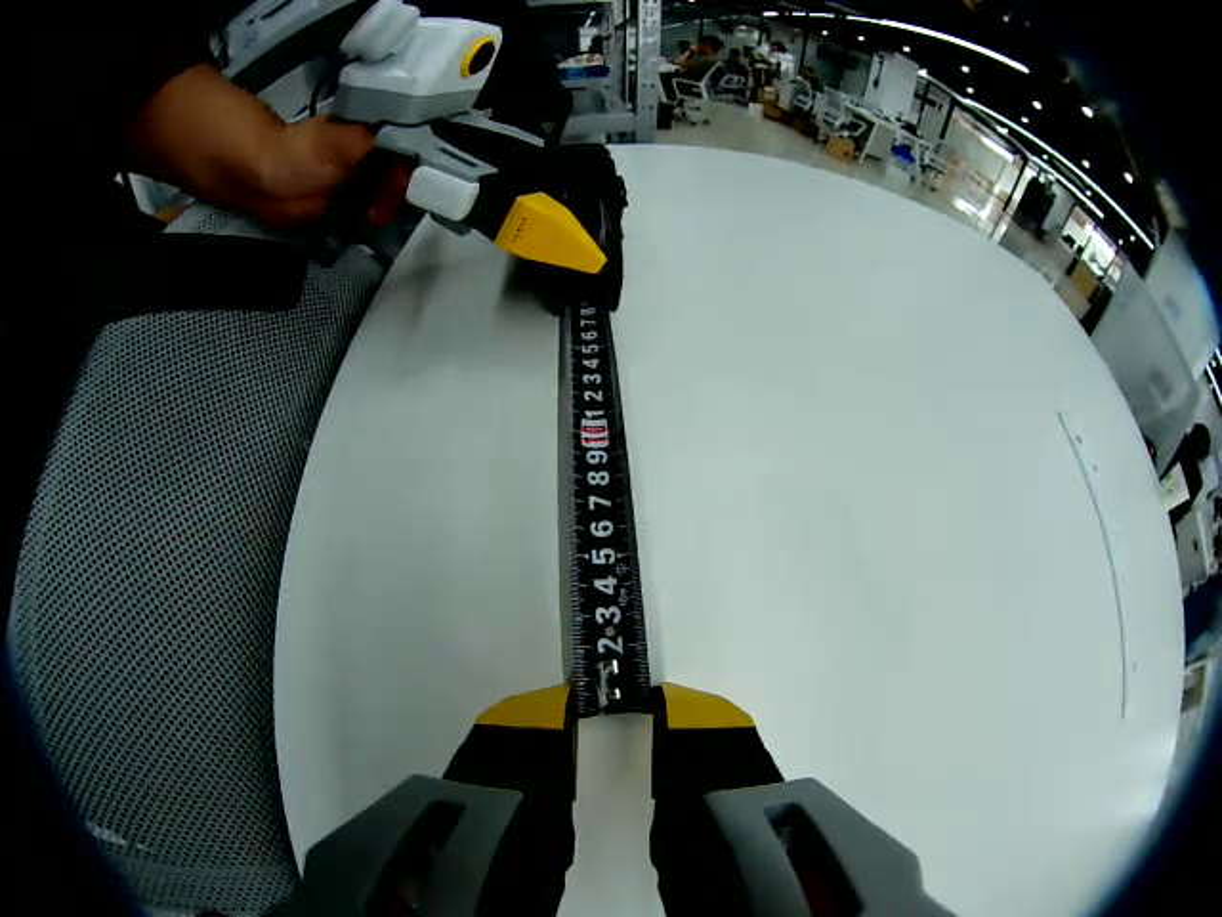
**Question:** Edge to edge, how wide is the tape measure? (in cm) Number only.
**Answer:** 2

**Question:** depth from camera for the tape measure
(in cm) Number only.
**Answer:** 11

